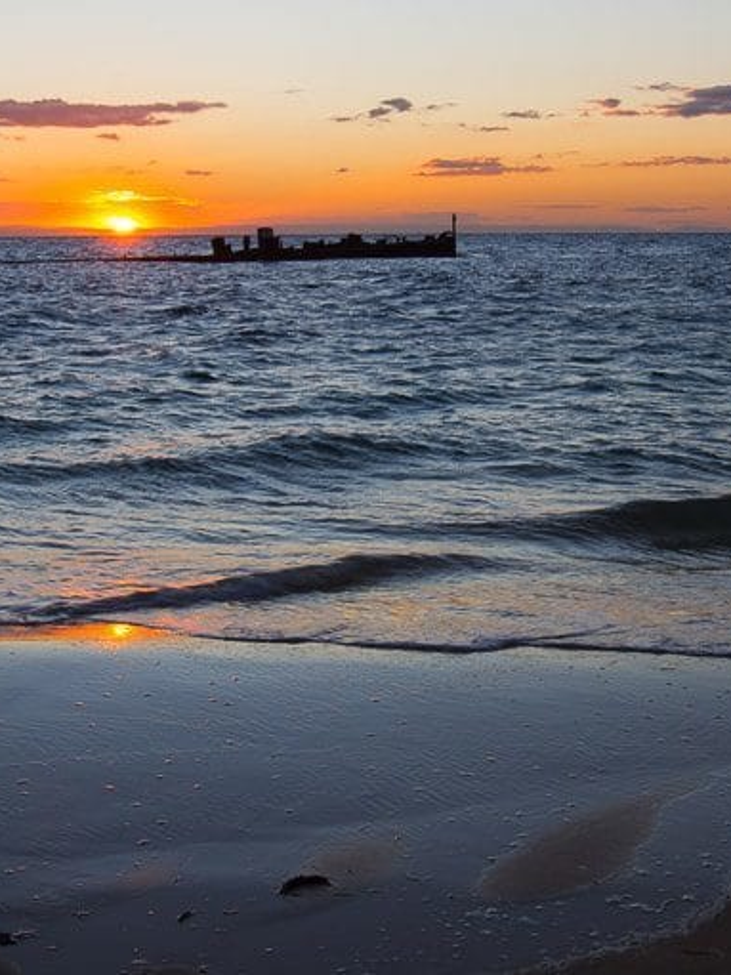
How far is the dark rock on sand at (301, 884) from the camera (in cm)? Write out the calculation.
Edge pixels: (276, 892), (332, 881)
Real size ≈ 18.5 cm
Size in the image = √((332 - 276)² + (892 - 881)²) = 57 px
Focal length ≈ 1300 px
Distance = focal length · real size / size in the image = 1300 · 18.5 / 57 = 421.9 cm
